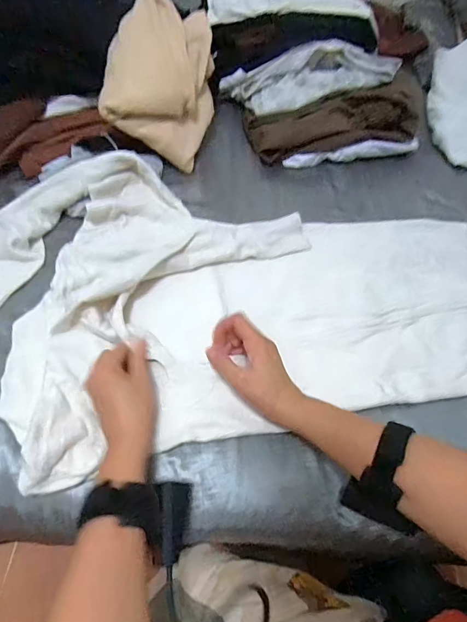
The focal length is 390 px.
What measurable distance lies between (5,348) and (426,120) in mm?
808

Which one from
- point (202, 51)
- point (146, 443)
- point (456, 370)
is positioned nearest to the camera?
point (146, 443)

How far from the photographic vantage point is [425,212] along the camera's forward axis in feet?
2.12

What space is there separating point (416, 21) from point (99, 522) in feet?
3.69

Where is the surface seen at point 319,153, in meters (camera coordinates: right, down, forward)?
(0.148, -0.270, 0.678)

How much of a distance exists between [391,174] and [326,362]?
38.9 cm

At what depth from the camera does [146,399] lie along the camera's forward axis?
0.41 metres

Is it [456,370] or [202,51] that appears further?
[202,51]

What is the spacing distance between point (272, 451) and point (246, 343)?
0.404 ft

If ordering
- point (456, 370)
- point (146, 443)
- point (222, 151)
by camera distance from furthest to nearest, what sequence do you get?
1. point (222, 151)
2. point (456, 370)
3. point (146, 443)

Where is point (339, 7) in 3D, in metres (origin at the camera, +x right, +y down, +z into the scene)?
(0.190, -0.545, 0.708)

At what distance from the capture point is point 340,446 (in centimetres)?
37.3

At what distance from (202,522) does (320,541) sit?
0.12 meters

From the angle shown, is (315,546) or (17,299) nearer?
(315,546)

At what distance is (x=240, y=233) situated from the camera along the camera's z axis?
0.56 meters

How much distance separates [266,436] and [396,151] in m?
0.54

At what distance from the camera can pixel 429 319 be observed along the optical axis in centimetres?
52.0

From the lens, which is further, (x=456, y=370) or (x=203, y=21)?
(x=203, y=21)

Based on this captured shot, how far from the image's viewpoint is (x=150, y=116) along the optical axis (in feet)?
1.93

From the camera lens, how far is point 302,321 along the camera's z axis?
51.2 cm

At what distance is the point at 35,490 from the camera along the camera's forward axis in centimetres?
38.0

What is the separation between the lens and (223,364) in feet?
1.37

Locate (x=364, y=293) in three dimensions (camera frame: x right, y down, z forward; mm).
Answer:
(175, -24, 526)
